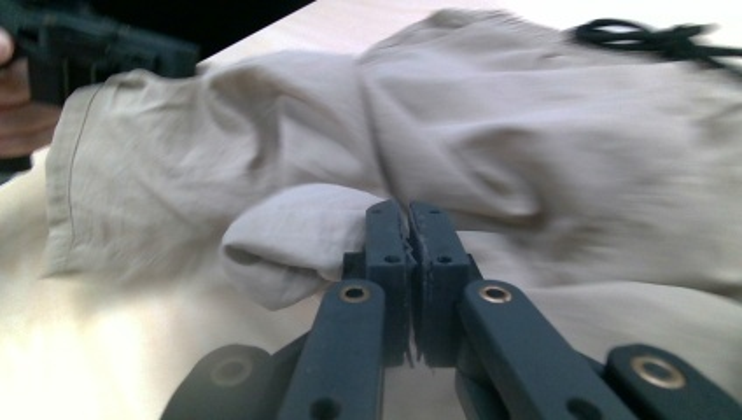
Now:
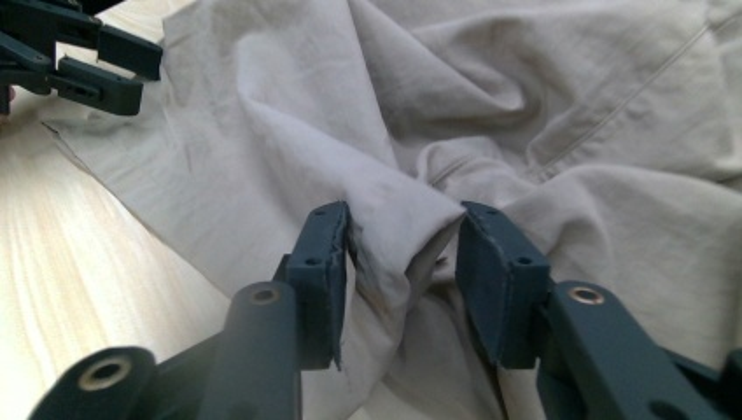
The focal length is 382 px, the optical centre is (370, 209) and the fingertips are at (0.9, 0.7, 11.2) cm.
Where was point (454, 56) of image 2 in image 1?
[468, 158]
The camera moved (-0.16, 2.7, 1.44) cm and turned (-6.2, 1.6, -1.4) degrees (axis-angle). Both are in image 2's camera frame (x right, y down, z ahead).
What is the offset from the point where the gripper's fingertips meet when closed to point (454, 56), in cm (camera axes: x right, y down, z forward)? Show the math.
Match in image 1: (468, 158)
Lens distortion: small
Corrected for the turn = (468, 158) rotated by (6.2, -1.6, 1.4) degrees = (460, 118)
Parallax in y = 118 - 56 = 62 px
Pixels from centre = 118 - 209 = -91 px
Depth = (focal length * move down - pixels from centre * move ahead) / parallax = (382 * 2.7 - (-91) * 1.44) / 62 = (1031.4 - (-131.04)) / 62 = 1162.44 / 62 = 18.7 cm
Right of the camera = (x - centre x) * depth / focal length = (454 - 370) * 18.7 / 382 = 4.1 cm
Down from the camera = (y - centre y) * depth / focal length = (56 - 209) * 18.7 / 382 = -7.5 cm
Offset = (right, down, depth) - fingertips = (4.1, -7.5, 18.7) - (0.9, 0.7, 11.2) = (3.2, -8.2, 7.5) cm
Between the fingers? no
